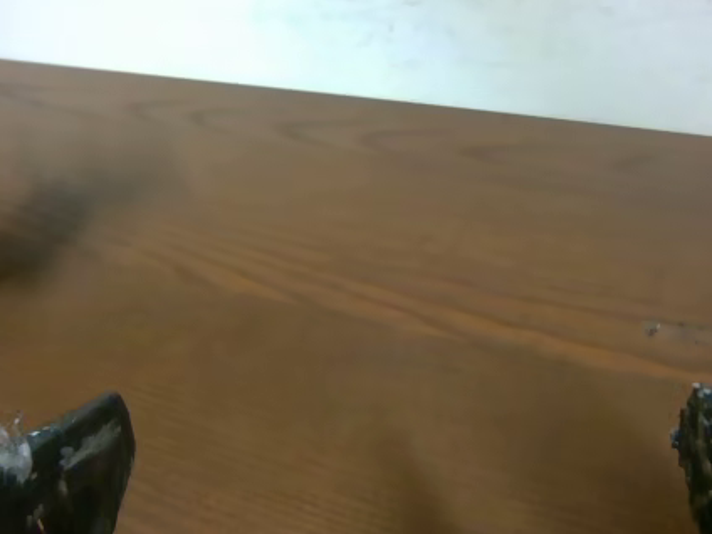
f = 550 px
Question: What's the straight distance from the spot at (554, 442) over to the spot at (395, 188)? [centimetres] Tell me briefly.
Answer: 25.4 cm

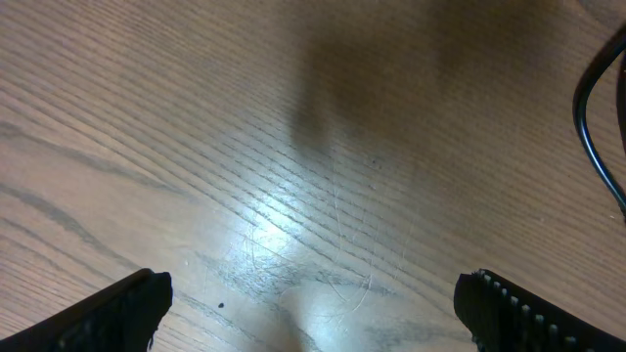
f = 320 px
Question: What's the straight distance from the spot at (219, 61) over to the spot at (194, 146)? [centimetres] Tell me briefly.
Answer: 5.2 cm

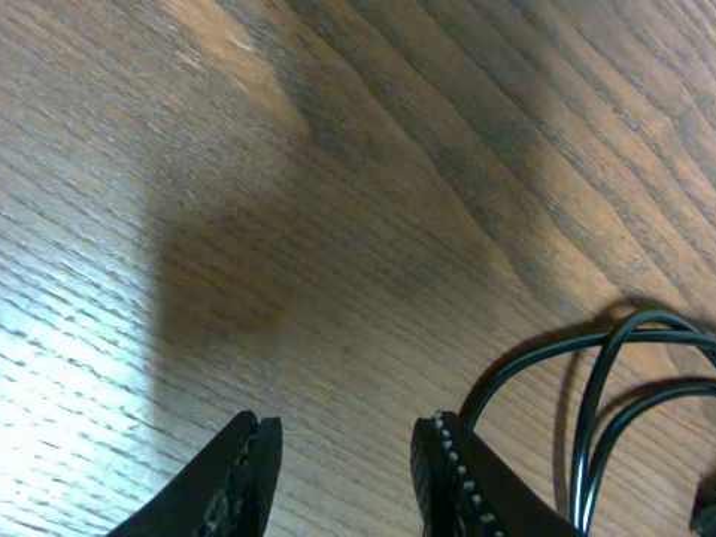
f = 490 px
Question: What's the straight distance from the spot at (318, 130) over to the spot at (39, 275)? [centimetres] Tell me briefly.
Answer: 7.2 cm

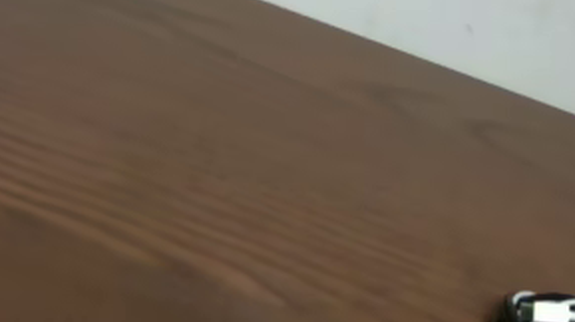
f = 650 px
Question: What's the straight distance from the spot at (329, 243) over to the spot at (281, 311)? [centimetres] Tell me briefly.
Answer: 5.7 cm

